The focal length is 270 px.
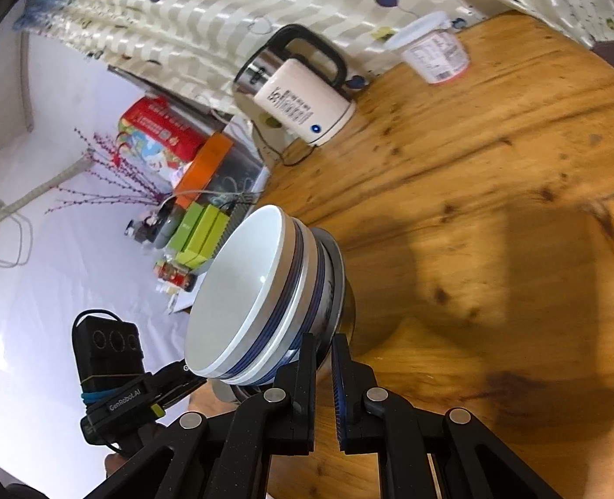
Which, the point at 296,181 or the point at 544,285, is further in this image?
the point at 296,181

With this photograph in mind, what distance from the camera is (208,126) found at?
0.84m

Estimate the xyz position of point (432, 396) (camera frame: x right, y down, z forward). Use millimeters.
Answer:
(80, 93, 140)

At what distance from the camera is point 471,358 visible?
13.3 cm

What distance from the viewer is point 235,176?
851 millimetres

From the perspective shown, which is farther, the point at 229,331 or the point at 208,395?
the point at 208,395

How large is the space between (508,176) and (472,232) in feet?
0.20

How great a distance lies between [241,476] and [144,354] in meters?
1.35

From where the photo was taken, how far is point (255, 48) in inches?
19.39

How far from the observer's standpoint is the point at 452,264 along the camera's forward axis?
180 mm

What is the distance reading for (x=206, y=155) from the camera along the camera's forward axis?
758 millimetres

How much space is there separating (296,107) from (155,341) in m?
1.19

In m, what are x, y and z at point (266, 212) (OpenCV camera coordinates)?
(-0.025, -0.023, 0.160)

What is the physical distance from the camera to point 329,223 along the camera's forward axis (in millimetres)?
352

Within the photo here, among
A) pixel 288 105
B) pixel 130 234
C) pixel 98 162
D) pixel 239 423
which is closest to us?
pixel 239 423

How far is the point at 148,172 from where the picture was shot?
38.12 inches

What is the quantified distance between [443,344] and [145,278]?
1.33 metres

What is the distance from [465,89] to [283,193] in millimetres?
411

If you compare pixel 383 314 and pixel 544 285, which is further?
pixel 383 314

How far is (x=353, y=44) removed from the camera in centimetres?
46.1

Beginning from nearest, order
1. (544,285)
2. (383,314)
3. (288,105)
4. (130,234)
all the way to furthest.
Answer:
1. (544,285)
2. (383,314)
3. (288,105)
4. (130,234)

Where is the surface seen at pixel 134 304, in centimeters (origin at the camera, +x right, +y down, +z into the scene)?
(-83.9, 24.8, 108.9)

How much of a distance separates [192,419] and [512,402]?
0.510ft
